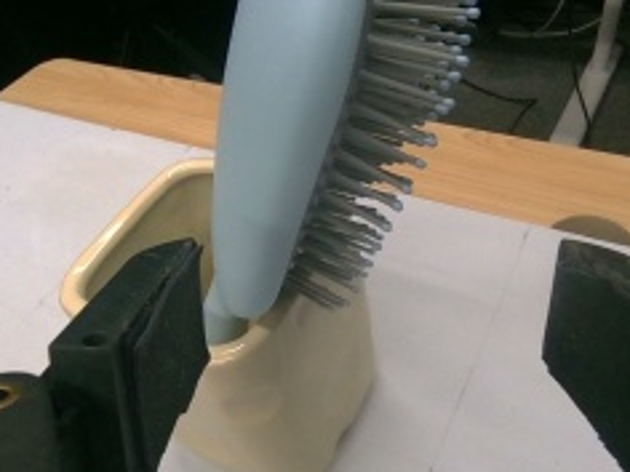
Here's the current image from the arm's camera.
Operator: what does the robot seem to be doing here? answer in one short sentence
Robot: it seems to be putting a hairbrush into a container or taking it out.
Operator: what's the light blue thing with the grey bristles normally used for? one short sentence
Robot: it's used for brushing and detangling hair.
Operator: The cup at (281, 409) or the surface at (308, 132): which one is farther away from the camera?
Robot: the cup at (281, 409)
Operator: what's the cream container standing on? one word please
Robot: table
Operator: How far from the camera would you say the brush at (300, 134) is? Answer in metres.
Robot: 0.107 m
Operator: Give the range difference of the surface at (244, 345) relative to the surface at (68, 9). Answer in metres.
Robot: -1.252 m
